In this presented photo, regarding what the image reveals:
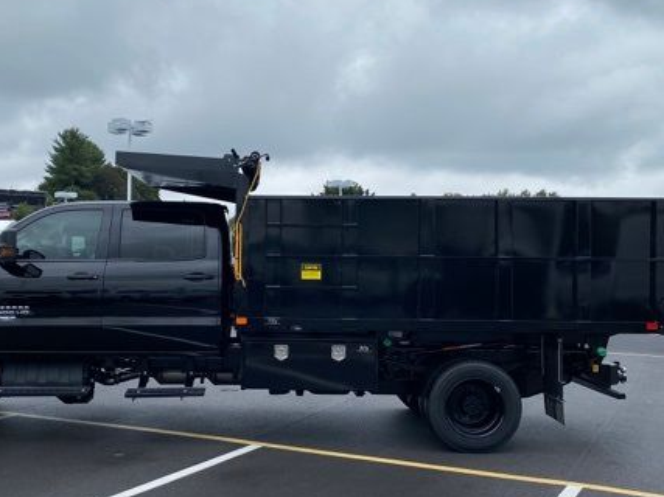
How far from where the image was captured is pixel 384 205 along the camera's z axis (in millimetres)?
7758

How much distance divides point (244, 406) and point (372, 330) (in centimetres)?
287

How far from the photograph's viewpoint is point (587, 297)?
789 cm

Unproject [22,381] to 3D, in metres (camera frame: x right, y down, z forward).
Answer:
(-2.87, 1.24, 7.92)

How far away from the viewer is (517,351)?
8.22 meters

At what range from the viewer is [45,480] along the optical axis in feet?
21.5

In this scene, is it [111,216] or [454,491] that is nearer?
[454,491]

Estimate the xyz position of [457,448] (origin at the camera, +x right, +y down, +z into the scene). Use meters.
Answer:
(1.12, 1.79, 7.91)

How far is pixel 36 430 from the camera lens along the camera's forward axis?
842 cm

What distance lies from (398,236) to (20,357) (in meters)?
3.67

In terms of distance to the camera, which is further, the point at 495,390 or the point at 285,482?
the point at 495,390

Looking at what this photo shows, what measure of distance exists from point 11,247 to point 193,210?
1715mm

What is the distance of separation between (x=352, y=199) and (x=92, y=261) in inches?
97.7

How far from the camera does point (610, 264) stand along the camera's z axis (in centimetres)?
790

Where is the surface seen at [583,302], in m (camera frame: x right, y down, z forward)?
(2.22, 0.48, 7.89)

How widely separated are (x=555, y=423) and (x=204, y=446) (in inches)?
151

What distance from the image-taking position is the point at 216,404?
10115 mm

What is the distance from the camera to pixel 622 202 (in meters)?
7.90

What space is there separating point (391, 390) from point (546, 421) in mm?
2163

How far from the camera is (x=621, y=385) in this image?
470 inches
